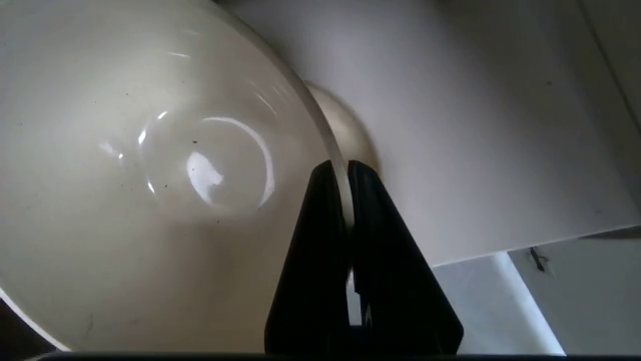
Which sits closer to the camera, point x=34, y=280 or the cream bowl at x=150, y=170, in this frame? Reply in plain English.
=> Between point x=34, y=280 and the cream bowl at x=150, y=170, the one more in the foreground is point x=34, y=280.
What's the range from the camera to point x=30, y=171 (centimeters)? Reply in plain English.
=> Measured from the camera, point x=30, y=171 is 14.8 cm away.
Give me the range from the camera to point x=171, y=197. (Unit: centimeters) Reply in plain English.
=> Point x=171, y=197 is at a depth of 18.4 cm.
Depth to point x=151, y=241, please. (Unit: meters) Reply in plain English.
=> In this image, the depth of point x=151, y=241 is roughly 0.176 m.
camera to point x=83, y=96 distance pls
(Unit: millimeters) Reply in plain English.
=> The estimated depth of point x=83, y=96 from the camera is 152 mm.
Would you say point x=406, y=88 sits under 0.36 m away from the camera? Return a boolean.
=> True
